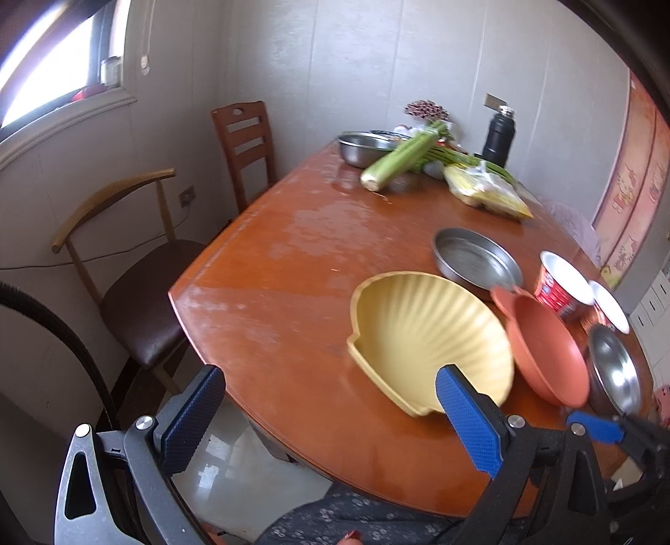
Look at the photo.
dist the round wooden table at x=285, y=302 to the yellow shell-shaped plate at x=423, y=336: 131 millimetres
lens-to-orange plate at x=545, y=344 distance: 217 millimetres
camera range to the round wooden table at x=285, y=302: 241 millimetres
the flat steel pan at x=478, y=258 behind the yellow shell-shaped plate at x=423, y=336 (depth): 112 millimetres
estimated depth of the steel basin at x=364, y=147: 507 millimetres
